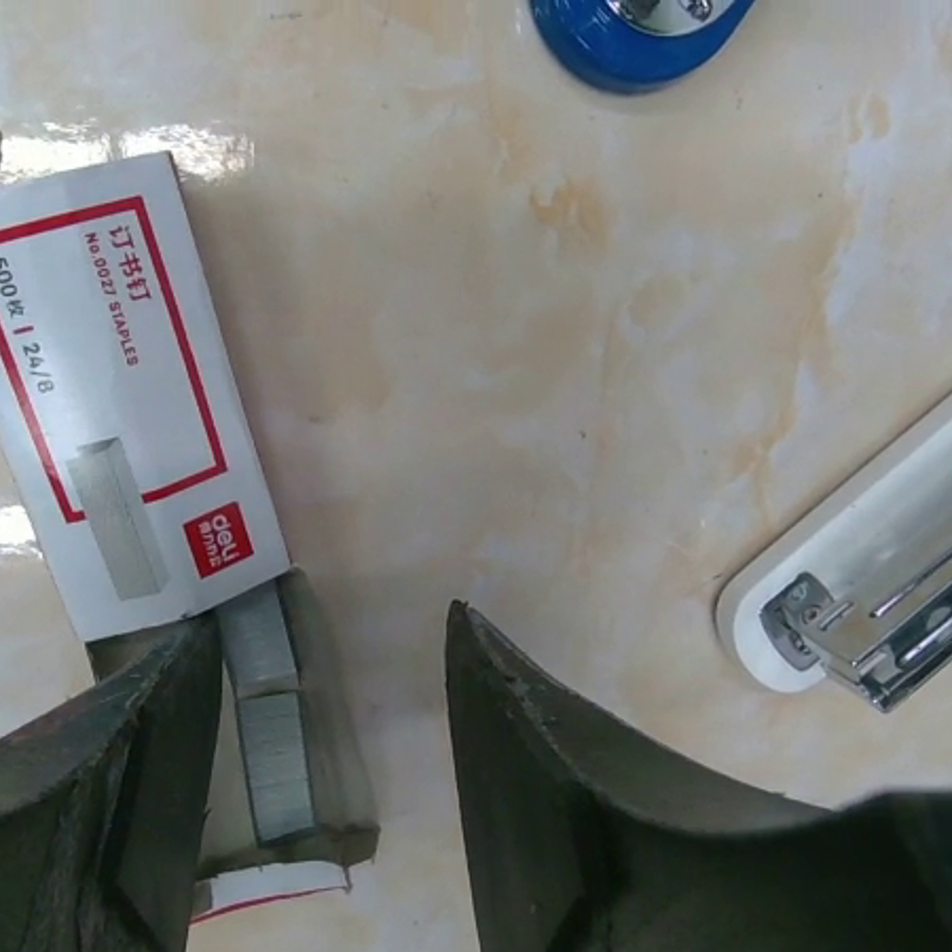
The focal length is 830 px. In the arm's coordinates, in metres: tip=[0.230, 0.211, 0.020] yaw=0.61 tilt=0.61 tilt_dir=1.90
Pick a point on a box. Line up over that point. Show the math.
Box: at (70, 276)
Going straight down, the gripper lands at: (325, 606)
Offset right in the image ≈ -0.039 m
Offset up in the image ≈ 0.060 m
Image right, in the arm's axes = (cos(yaw), sin(yaw)) = (cos(0.61), sin(0.61)) = (0.820, 0.573)
Image up, in the arm's axes = (-sin(yaw), cos(yaw)) = (-0.573, 0.820)
Move = offset right × image right + offset up × image up = -0.039 × (0.820, 0.573) + 0.060 × (-0.573, 0.820) = (-0.066, 0.027) m
Target = tip + move = (0.230, 0.211) + (-0.066, 0.027) = (0.164, 0.238) m
Distance to move = √((-0.066)² + 0.027²) = 0.071 m
Lined up before the move (within 0.02 m)? 0.071 ≥ 0.02, so no
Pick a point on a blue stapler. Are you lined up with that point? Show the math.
Blue stapler: at (631, 47)
Going straight down, the gripper lands at: (325, 606)
Offset right in the image ≈ 0.048 m
Offset up in the image ≈ 0.096 m
Image right, in the arm's axes = (cos(yaw), sin(yaw)) = (cos(0.61), sin(0.61)) = (0.820, 0.573)
Image up, in the arm's axes = (-sin(yaw), cos(yaw)) = (-0.573, 0.820)
Move = offset right × image right + offset up × image up = 0.048 × (0.820, 0.573) + 0.096 × (-0.573, 0.820) = (-0.016, 0.106) m
Target = tip + move = (0.230, 0.211) + (-0.016, 0.106) = (0.214, 0.317) m
Distance to move = √((-0.016)² + 0.106²) = 0.107 m
Lined up (within 0.02 m)? 0.107 ≥ 0.02, so no
